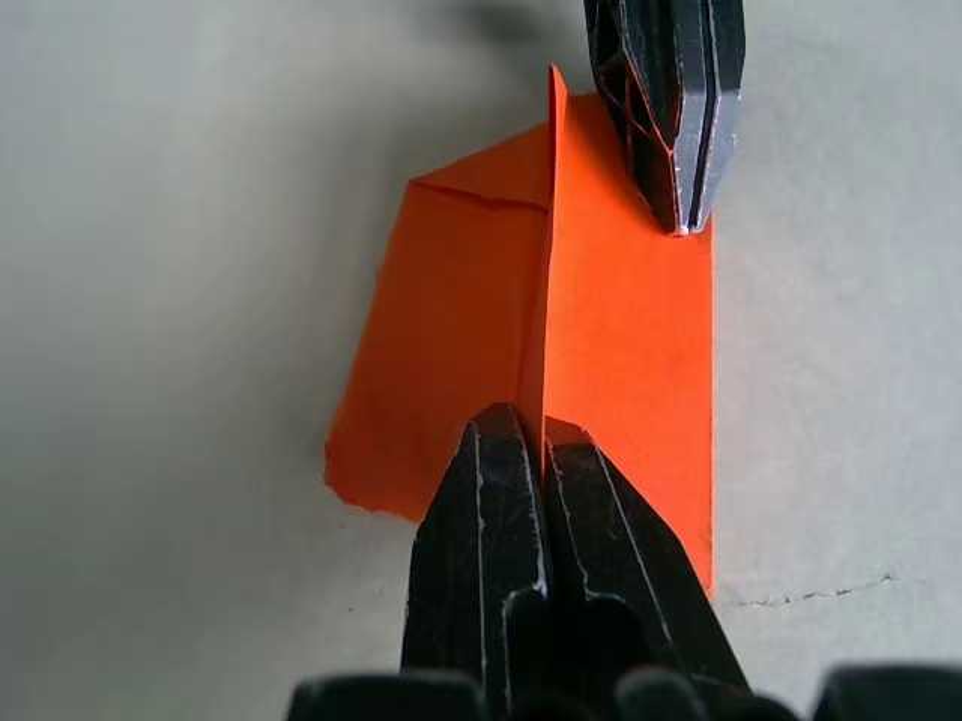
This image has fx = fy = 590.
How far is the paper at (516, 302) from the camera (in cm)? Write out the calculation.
True size ≈ 7.5 cm
Endpoints: (380, 271), (710, 347)
Apparent size = √((710 - 380)² + (347 - 271)²) = 339 px
Depth = focal length · true size / apparent size = 590 · 7.5 / 339 = 13.1 cm
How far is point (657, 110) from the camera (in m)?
0.123
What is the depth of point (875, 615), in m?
0.119
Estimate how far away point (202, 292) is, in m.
0.147
